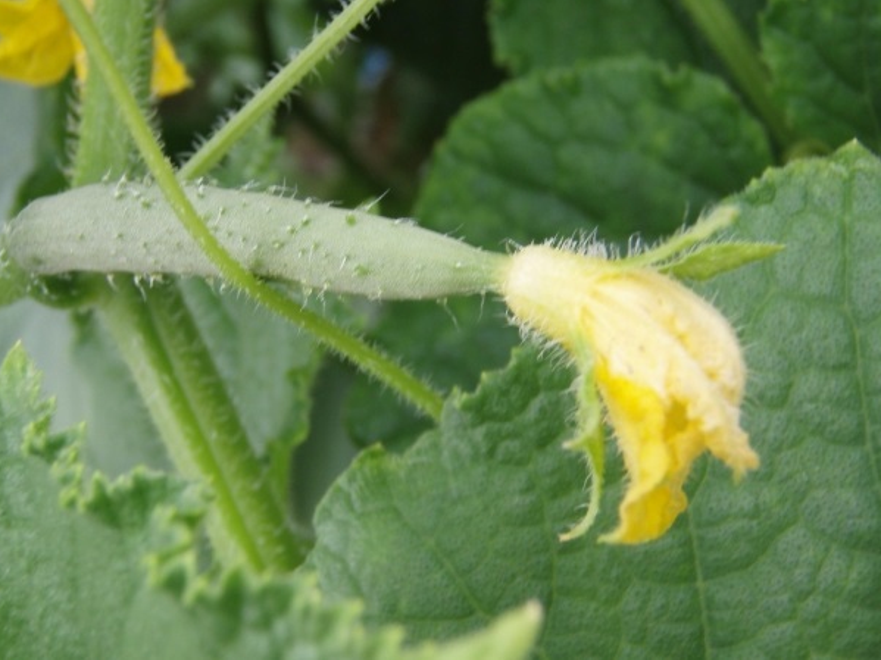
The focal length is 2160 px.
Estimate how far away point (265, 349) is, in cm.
29.6
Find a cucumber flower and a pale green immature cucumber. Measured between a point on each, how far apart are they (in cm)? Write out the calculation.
Cucumber flower: pixel (637, 375), depth ≈ 20.7 cm
Pale green immature cucumber: pixel (246, 238), depth ≈ 23.1 cm
Gap across the image ≈ 4.2 cm
Depth gap = 23.1 - 20.7 = 2.4 cm
Straight-line distance = √(gap across the image² + depth gap²) = √(4.2² + 2.4²) = 4.8 cm
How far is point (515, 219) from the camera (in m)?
0.30
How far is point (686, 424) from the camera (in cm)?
20.7
